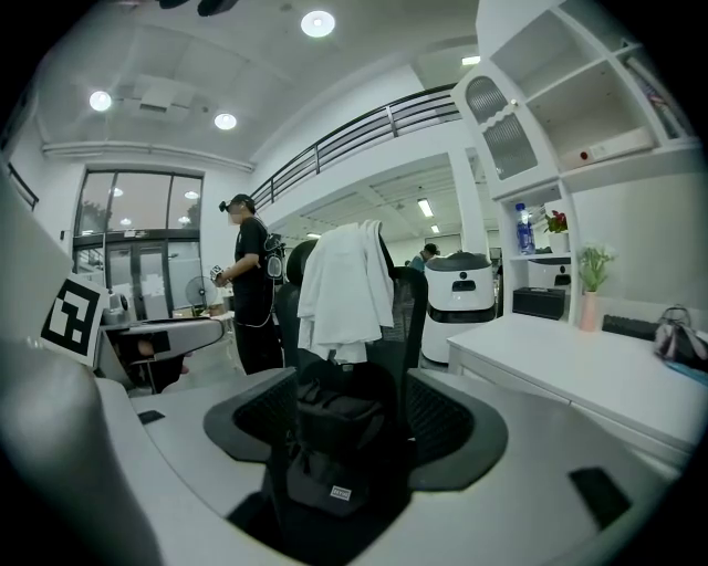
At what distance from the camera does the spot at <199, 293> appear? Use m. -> 3.097 meters
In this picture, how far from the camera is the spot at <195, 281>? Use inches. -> 119.6 inches
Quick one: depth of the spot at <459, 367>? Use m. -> 0.456 meters
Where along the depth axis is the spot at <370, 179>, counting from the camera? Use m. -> 2.295 meters
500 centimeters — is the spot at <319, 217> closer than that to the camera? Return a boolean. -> True
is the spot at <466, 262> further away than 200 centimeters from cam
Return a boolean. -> False
